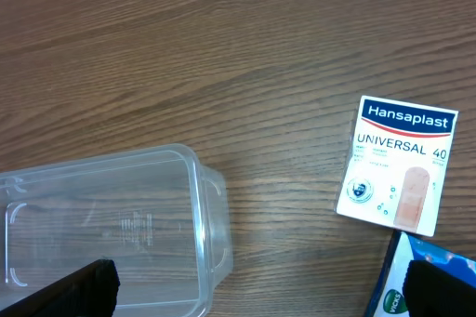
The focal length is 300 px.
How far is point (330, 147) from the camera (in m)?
0.304
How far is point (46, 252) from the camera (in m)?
0.364
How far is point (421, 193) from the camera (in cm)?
24.5
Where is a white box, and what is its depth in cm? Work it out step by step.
Pixel: (399, 156)
Endpoints: (384, 224), (408, 104)
Size in the image = √((408 - 384)² + (224 - 104)²) = 122 px
Real size ≈ 10.4 cm
Depth = focal length × real size / size in the image = 300 × 10.4 / 122 = 25.6 cm
